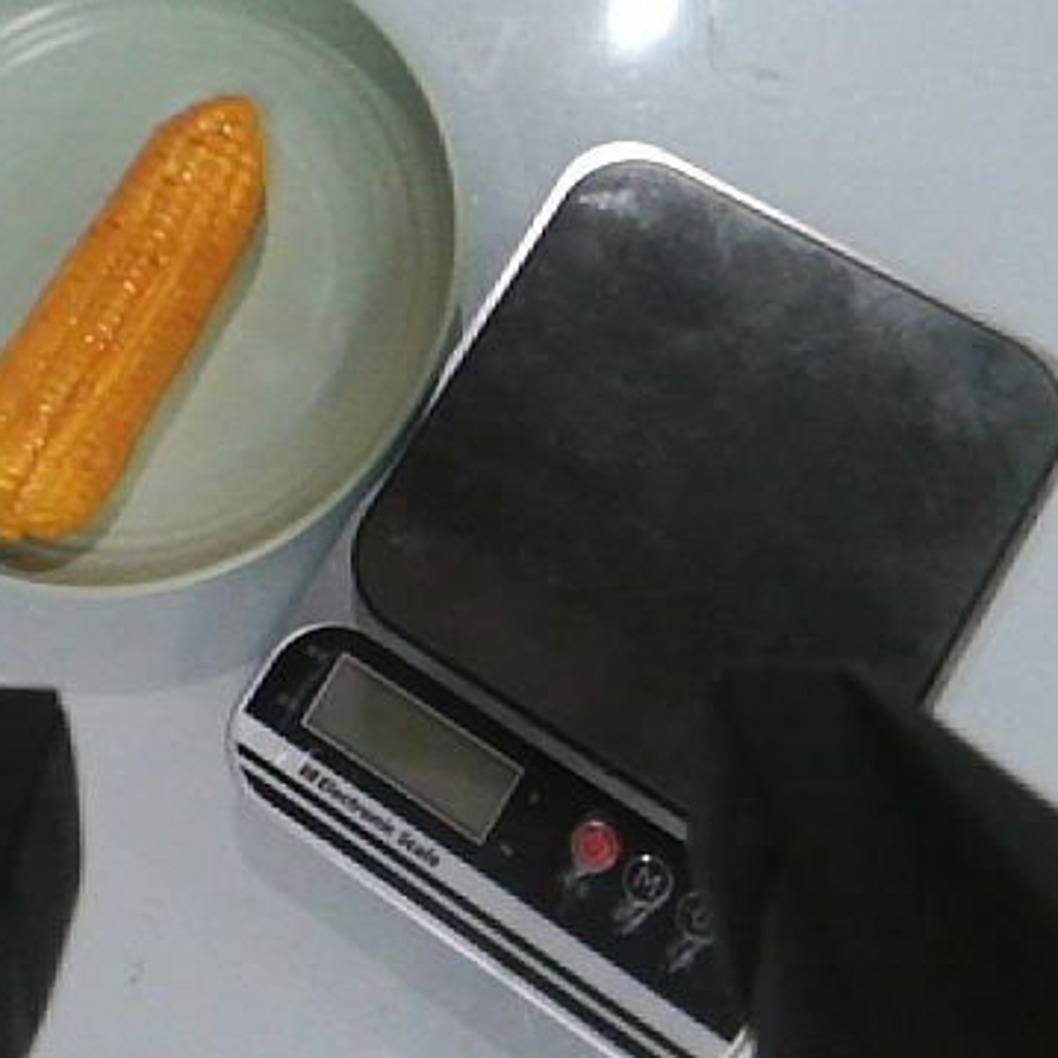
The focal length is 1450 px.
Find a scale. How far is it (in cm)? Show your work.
Position in the image: (702, 449)
Edges: (456, 945), (832, 246)
Apparent size = √((832 − 456)² + (945 − 246)²) = 794 px
Physical size ≈ 19.7 cm
Depth = focal length × physical size / apparent size = 1450 × 19.7 / 794 = 36.0 cm
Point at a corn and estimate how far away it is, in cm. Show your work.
Position in the image: (54, 419)
Edges: (53, 279), (186, 355)
Apparent size = √((186 − 53)² + (355 − 279)²) = 153 px
Physical size ≈ 4.1 cm
Depth = focal length × physical size / apparent size = 1450 × 4.1 / 153 = 38.9 cm
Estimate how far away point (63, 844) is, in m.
0.112
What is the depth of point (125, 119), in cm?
43.8
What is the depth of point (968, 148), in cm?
41.0
